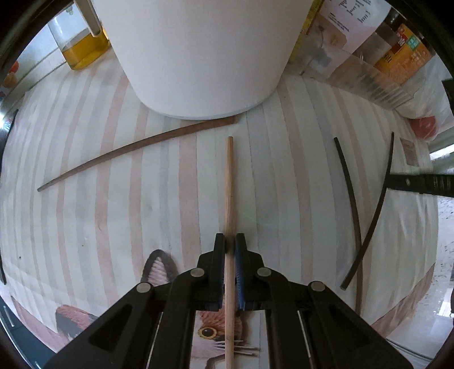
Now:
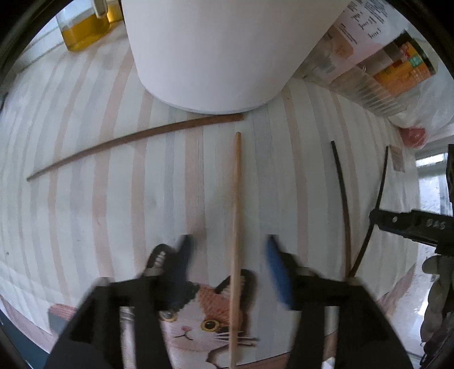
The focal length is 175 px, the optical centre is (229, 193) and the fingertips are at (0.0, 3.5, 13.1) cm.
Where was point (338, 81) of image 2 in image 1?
[337, 73]
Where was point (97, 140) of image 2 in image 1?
[99, 151]
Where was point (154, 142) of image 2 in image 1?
[149, 151]
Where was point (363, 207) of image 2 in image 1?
[374, 207]
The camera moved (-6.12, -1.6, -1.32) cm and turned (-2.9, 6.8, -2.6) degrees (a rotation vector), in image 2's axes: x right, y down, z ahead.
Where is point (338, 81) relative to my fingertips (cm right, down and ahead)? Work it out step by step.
Match in image 1: (337, 73)
Lens distortion: too large to triangulate
Depth ~ 17.8 cm
Right of the camera ~ 16.0 cm
Down from the camera ~ -16.4 cm
From the fingertips = (right, down, depth) - fingertips = (16.0, -16.4, 17.8) - (0.0, 3.5, 13.1) = (16.0, -19.9, 4.7) cm
Between the fingers? no
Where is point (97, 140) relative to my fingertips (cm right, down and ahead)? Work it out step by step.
Match in image 1: (99, 151)
Lens distortion: too large to triangulate
Depth ~ 12.3 cm
Right of the camera ~ -12.3 cm
Down from the camera ~ -5.0 cm
From the fingertips = (right, down, depth) - fingertips = (-12.3, -5.0, 12.3) - (0.0, 3.5, 13.1) = (-12.3, -8.5, -0.8) cm
Between the fingers? no
